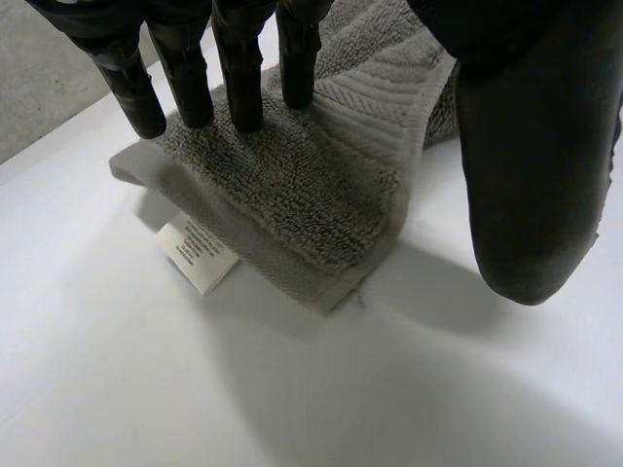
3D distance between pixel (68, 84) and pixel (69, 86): 0.003 m
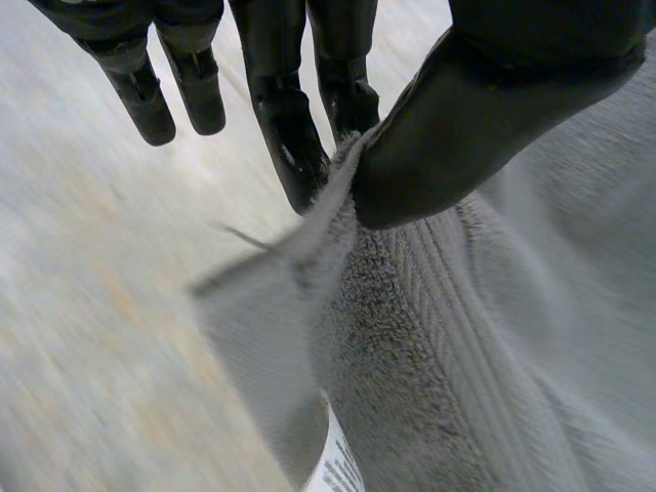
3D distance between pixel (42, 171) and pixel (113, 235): 0.157 m
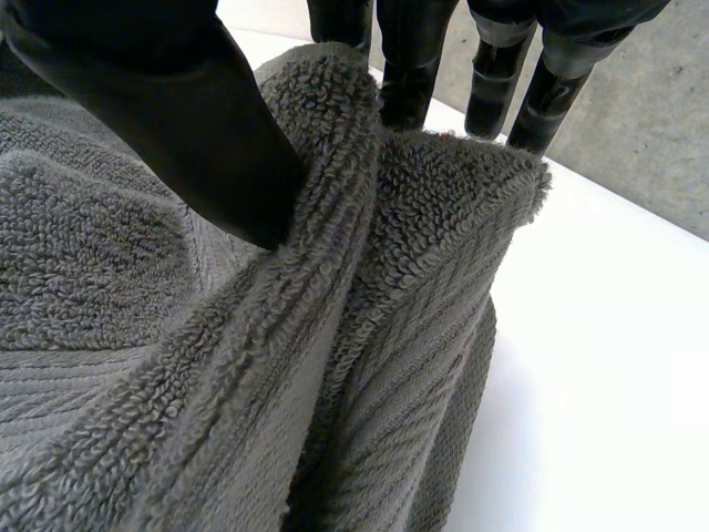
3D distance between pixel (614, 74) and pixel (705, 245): 0.238 m
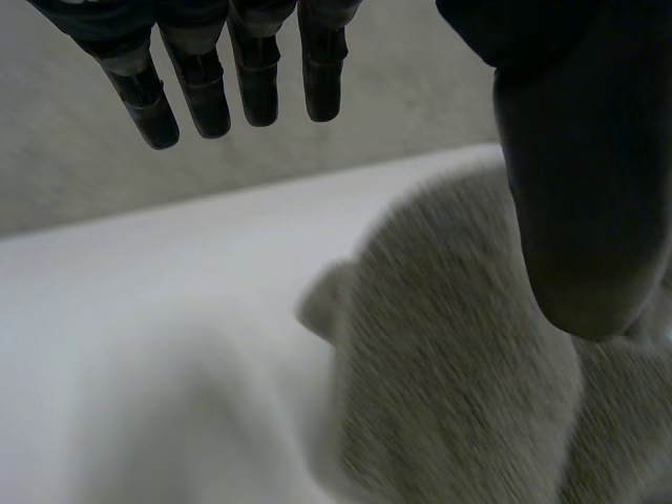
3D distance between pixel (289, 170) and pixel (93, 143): 0.294 m
